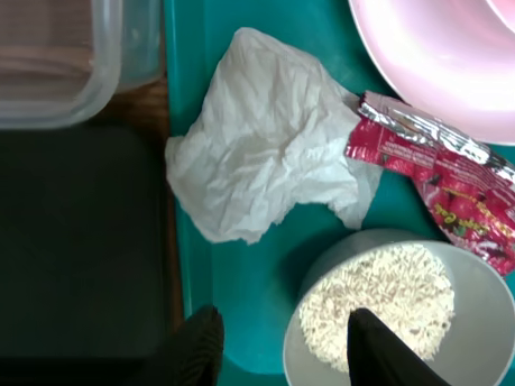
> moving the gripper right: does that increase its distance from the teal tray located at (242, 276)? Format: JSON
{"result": true}
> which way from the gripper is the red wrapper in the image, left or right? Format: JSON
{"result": "right"}
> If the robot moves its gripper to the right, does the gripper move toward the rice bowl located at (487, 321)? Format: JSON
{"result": true}
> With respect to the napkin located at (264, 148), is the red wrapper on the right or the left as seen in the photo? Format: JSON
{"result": "right"}
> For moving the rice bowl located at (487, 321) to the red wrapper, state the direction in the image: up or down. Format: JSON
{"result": "up"}
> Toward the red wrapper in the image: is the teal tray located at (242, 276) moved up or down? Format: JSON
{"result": "up"}
